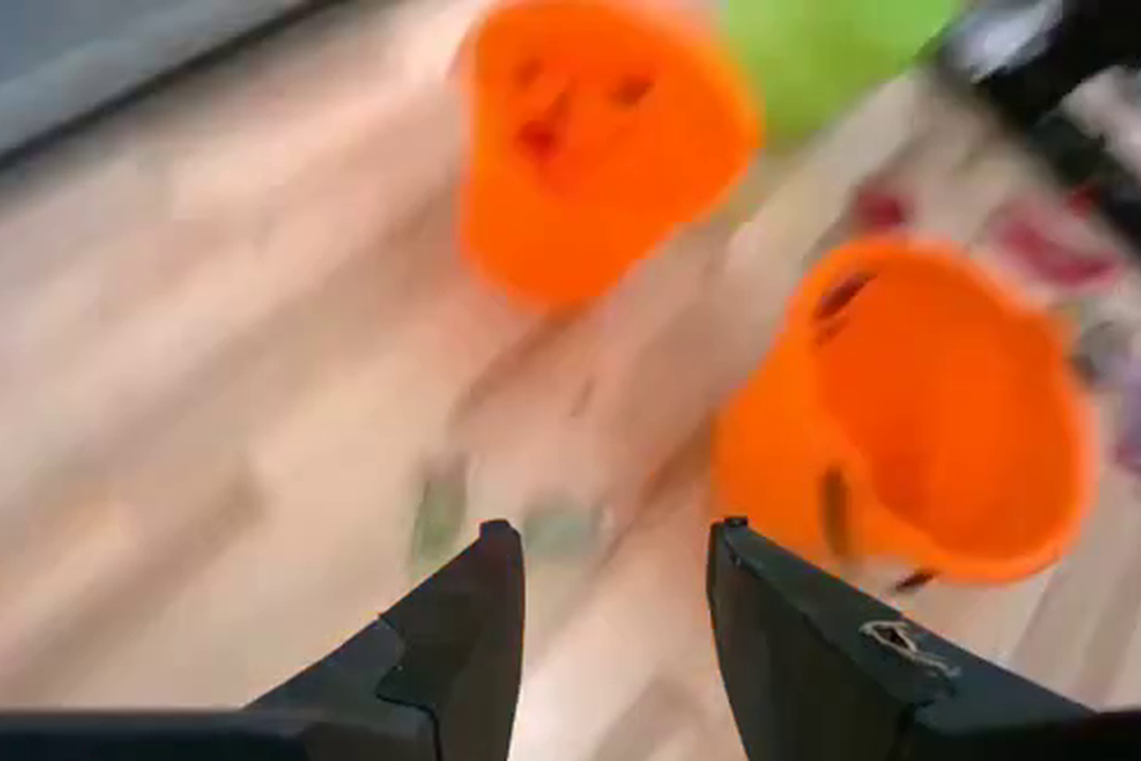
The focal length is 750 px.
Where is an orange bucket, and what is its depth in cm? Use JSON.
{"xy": [901, 431], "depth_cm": 43.0}
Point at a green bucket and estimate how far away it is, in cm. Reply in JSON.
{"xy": [818, 49], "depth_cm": 47.3}
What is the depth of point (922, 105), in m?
0.62
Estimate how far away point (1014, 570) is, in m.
0.32
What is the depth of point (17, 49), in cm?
38.9
